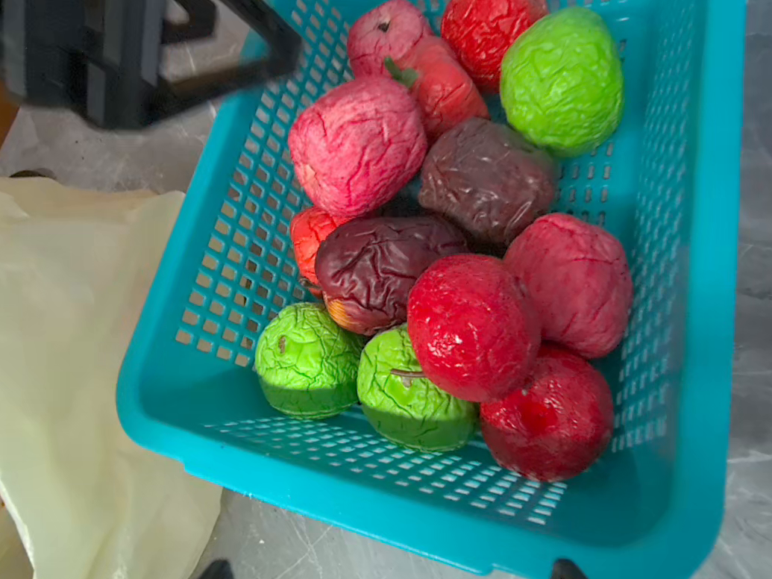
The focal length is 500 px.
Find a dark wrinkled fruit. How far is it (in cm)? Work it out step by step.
Location: (377, 254)
Edges: (331, 317), (421, 216)
Span in the image = √((421 − 331)² + (317 − 216)²) = 135 px
Actual span ≈ 7.1 cm
Distance from the camera = focal length × actual span / span in the image = 500 × 7.1 / 135 = 26.3 cm
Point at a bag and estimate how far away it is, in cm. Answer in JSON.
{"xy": [58, 577], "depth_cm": 22.5}
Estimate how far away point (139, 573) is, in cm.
25.8
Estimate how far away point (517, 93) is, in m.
0.28
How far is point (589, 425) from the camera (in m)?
0.22
